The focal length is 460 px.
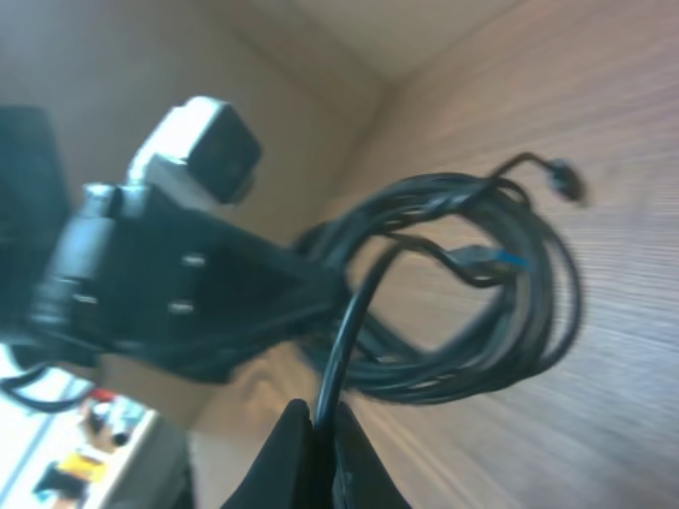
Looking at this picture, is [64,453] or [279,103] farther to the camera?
[64,453]

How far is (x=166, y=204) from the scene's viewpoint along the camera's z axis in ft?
0.64

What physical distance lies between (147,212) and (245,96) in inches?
28.42

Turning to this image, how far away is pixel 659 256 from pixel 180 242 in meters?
0.25

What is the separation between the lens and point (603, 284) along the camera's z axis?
0.28m

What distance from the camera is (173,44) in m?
0.80

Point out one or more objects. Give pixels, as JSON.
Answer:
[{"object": "single strand", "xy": [347, 318]}]

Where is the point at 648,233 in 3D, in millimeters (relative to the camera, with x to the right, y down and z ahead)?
(179, -12, 271)

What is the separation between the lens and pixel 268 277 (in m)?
0.18

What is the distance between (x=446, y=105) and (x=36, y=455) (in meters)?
2.53

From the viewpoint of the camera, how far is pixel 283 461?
0.215ft

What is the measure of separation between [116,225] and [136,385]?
73.7 centimetres

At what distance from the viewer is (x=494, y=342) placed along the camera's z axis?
0.15 meters

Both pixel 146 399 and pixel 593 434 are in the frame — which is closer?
pixel 593 434

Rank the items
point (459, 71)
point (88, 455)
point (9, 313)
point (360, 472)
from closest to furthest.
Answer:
1. point (360, 472)
2. point (9, 313)
3. point (459, 71)
4. point (88, 455)

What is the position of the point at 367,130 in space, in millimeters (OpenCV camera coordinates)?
(52, -238, 884)

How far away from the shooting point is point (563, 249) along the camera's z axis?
1.044ft

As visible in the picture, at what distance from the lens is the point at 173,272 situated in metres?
0.18
